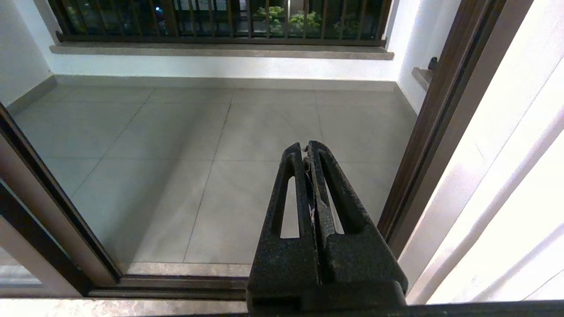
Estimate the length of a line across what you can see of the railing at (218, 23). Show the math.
Physical size ≈ 231.6 cm
Edge pixels: (59, 23), (385, 23)
Size in pixels = 385 − 59 = 326 px
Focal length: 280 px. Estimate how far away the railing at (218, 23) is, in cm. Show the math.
Depth = focal length × physical size ÷ size in pixels = 280 × 231.6 ÷ 326 = 198.9 cm
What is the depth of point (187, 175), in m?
1.347
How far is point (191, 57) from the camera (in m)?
1.972
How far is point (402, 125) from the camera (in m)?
1.556
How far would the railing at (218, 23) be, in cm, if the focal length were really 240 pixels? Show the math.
Depth = focal length × physical size ÷ size in pixels = 240 × 231.6 ÷ 326 = 170.5 cm
